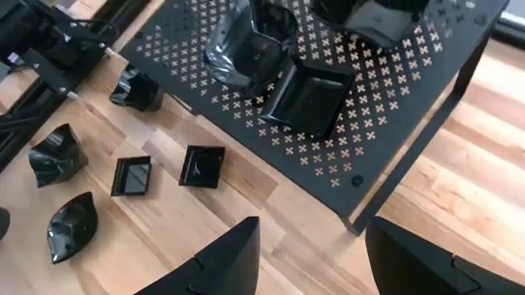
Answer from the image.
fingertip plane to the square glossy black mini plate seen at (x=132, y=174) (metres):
0.353
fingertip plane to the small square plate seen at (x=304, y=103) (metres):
0.175
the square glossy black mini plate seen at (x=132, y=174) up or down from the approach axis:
down
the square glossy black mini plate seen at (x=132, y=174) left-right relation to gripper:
left
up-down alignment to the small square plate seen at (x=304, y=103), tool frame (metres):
0.019 up
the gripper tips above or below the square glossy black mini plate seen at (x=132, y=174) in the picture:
below
